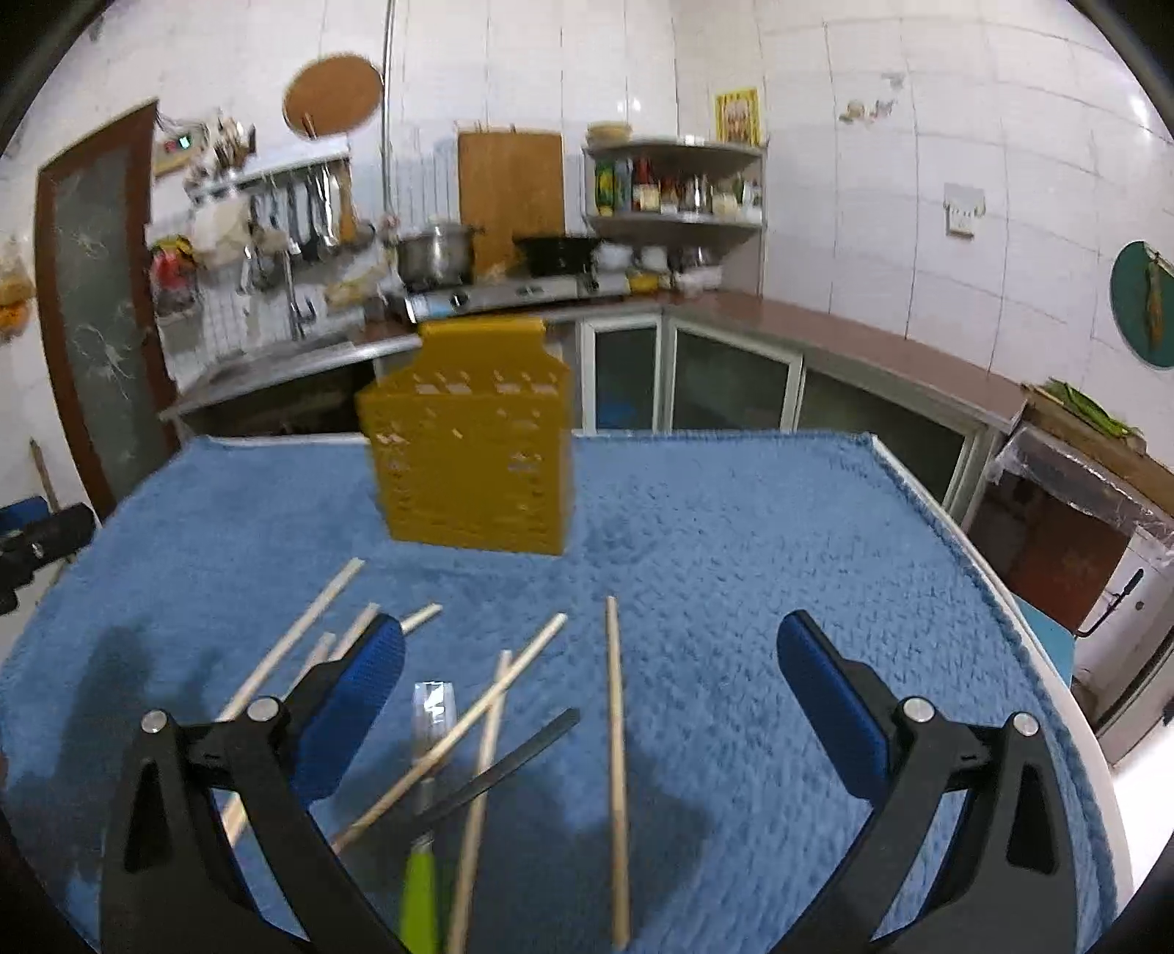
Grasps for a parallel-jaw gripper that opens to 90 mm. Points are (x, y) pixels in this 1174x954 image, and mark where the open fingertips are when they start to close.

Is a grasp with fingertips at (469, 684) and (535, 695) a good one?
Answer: Yes

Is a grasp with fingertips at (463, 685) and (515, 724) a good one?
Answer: Yes

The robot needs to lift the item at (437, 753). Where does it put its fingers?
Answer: [[458, 688], [513, 726]]

